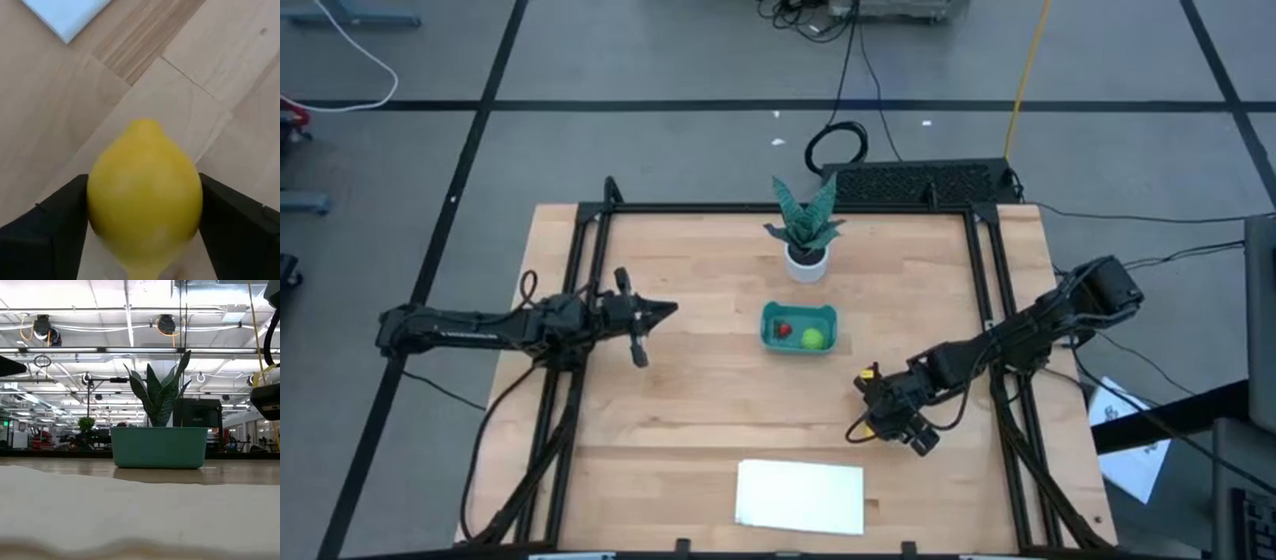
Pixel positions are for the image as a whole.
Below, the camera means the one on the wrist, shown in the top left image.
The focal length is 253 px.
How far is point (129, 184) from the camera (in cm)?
7.8
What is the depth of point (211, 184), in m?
0.092
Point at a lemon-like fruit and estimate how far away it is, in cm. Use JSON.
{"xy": [145, 199], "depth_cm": 7.7}
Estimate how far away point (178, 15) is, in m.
0.127
